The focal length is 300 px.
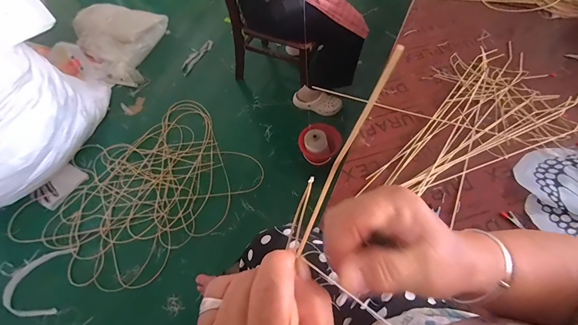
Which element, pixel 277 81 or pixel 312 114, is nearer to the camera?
pixel 312 114

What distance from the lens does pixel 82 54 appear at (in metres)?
1.814

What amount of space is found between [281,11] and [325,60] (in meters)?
0.350

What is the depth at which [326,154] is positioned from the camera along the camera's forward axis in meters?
1.388

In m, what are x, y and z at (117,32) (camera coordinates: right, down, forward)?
(-0.987, -0.753, 1.762)

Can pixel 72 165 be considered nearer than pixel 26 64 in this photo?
No

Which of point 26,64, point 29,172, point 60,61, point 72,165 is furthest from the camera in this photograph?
point 60,61

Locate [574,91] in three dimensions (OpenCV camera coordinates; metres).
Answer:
(0.714, -0.177, 0.739)

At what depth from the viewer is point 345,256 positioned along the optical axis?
17.6cm

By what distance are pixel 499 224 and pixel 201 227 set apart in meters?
1.105

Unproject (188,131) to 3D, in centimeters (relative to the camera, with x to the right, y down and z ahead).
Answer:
(-53.2, -16.7, 162.1)

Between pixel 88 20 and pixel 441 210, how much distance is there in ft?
7.090

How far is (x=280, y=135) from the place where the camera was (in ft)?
5.197

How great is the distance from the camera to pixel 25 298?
1.246m

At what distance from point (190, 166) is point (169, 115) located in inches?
14.57

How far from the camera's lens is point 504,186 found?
64.4 cm

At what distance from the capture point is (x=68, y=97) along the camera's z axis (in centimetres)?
144.4

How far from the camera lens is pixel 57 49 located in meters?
1.806

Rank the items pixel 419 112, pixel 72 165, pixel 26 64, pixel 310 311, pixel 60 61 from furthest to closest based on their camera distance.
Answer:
pixel 60 61, pixel 72 165, pixel 26 64, pixel 419 112, pixel 310 311

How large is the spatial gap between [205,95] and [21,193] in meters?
1.012

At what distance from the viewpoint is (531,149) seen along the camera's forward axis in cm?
67.3

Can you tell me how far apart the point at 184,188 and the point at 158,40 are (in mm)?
1150

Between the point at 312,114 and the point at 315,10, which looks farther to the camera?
the point at 312,114
